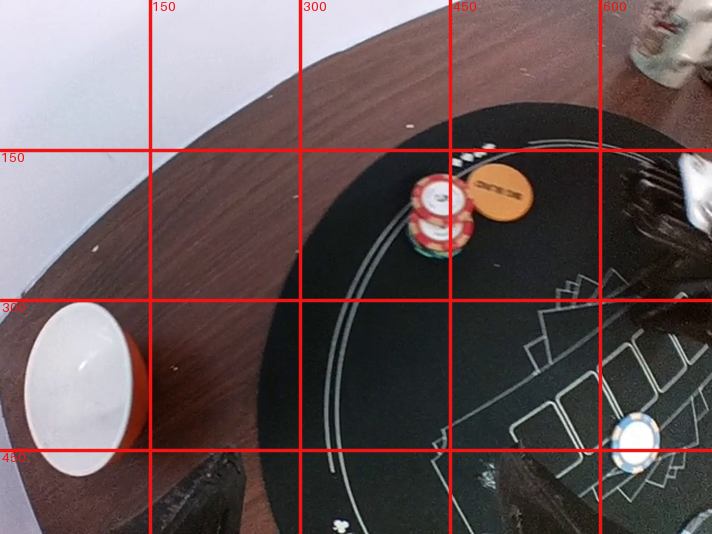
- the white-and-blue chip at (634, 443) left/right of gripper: right
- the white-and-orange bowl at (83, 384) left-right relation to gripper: left
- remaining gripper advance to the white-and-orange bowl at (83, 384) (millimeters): 101
